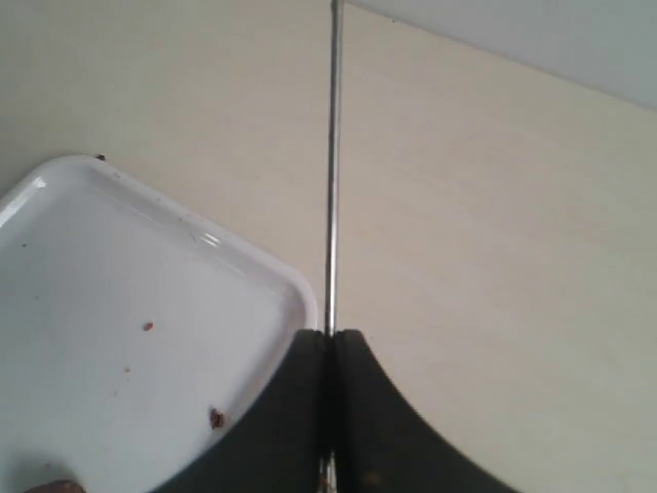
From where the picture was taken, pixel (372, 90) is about 328 mm away.
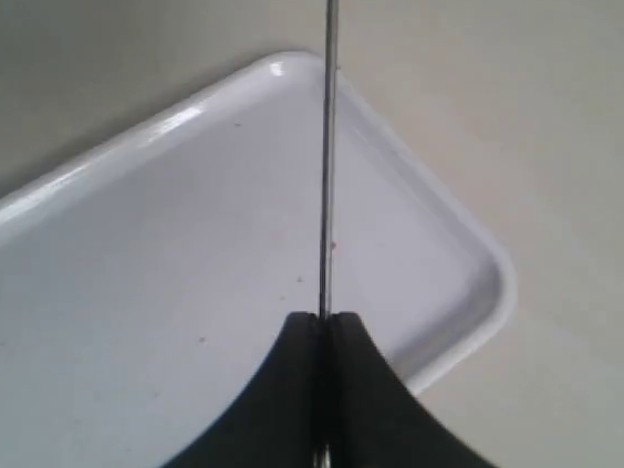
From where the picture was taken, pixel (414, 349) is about 238 mm away.
